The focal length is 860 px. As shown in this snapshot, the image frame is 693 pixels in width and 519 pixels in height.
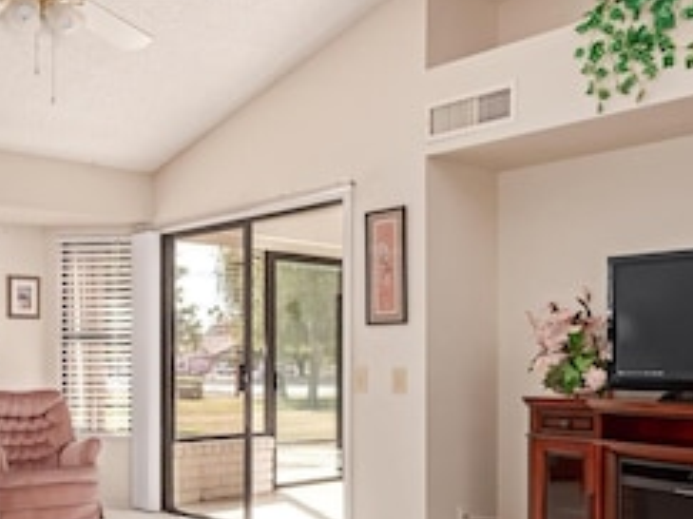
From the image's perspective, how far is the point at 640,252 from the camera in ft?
15.2

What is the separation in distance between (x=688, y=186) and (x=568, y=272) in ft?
2.34

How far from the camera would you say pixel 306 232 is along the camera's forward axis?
633 centimetres

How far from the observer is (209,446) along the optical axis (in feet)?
20.8

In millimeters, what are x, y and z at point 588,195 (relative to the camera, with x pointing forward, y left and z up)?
(4929, -1240, 312)

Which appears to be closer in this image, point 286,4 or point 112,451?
point 286,4

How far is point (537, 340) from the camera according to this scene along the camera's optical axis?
15.8 ft

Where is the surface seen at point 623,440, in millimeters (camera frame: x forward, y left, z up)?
(4157, -1240, -849)

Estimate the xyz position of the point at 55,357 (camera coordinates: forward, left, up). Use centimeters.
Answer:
(659, 233, -78)

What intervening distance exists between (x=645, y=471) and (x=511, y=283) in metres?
1.45

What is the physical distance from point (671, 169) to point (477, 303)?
116 centimetres

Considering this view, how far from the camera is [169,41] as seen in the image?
488 centimetres

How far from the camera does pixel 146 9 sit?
181 inches

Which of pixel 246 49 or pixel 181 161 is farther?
pixel 181 161

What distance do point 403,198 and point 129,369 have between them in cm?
288

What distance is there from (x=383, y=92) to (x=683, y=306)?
1942 millimetres

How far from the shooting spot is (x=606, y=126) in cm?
438

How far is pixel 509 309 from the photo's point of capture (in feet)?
17.1

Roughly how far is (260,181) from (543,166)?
5.65 ft

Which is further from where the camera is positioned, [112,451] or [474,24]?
[112,451]

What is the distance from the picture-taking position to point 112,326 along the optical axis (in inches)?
263
